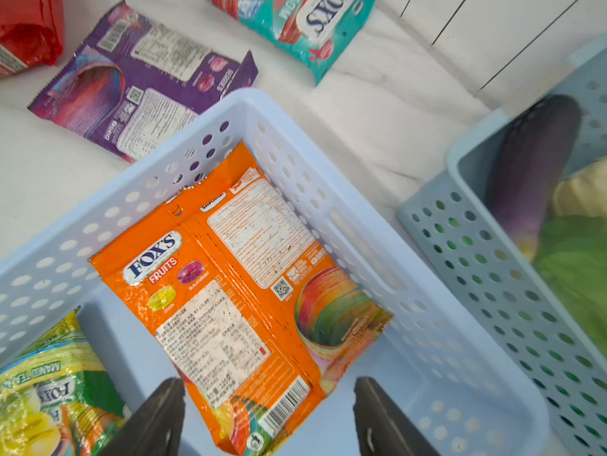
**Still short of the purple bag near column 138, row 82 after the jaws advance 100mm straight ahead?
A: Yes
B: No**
A

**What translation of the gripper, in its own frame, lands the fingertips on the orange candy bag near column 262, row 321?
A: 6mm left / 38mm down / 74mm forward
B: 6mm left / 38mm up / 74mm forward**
A

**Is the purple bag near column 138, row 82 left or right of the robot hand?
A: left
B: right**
A

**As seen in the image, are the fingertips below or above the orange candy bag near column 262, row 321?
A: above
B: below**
B

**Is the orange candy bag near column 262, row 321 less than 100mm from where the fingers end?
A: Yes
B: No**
A

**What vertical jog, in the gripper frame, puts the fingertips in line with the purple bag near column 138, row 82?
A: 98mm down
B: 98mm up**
B

